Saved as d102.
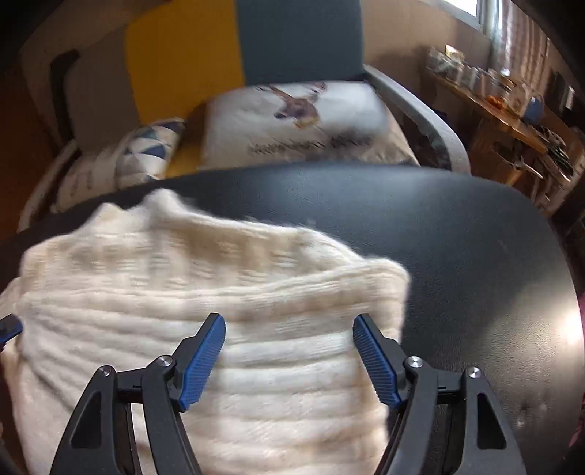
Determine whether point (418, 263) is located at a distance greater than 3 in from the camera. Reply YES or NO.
YES

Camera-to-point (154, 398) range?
Around 2.0 in.

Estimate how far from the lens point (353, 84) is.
Roughly 17.0 in.

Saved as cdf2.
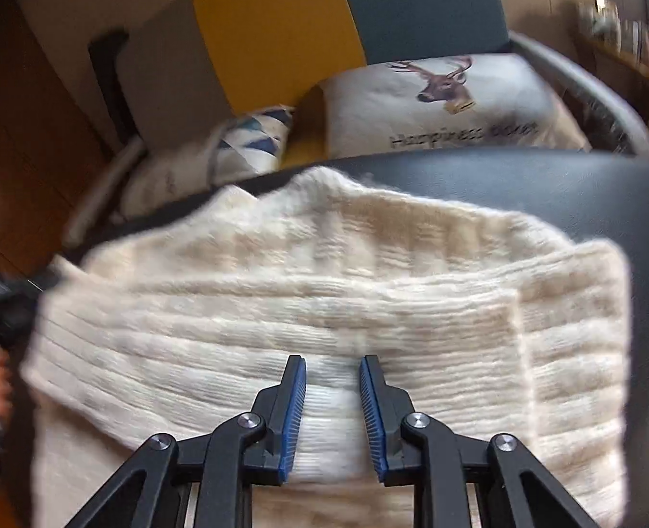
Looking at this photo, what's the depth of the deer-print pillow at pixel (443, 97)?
The camera is 16.6 in from the deer-print pillow at pixel (443, 97).

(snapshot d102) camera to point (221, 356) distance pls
Close to 4.6 in.

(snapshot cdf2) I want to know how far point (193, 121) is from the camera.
Depth: 27.9 in.

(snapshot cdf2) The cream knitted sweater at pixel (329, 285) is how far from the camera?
Roughly 5.8 in.

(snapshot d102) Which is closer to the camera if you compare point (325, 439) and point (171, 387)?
Point (171, 387) is closer to the camera.

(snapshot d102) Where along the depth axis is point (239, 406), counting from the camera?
Around 4.1 in.

